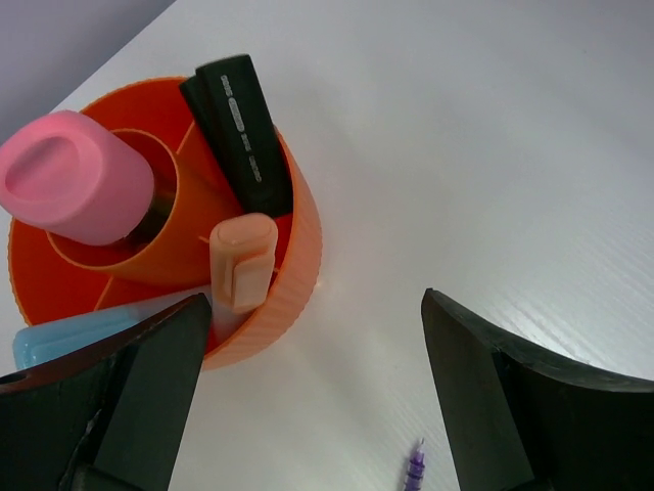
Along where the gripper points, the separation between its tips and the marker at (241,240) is 0.6 in.
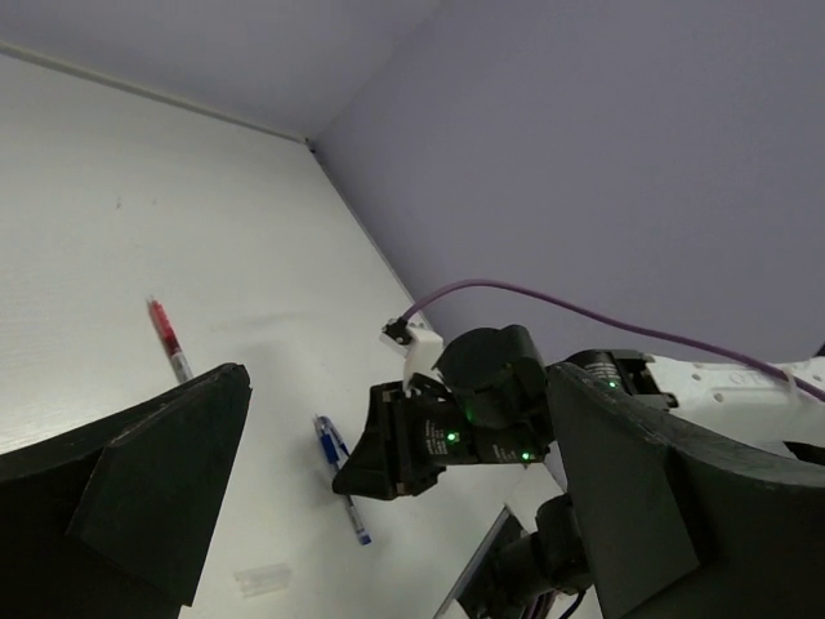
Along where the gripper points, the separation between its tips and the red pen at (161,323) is 7.6 in.
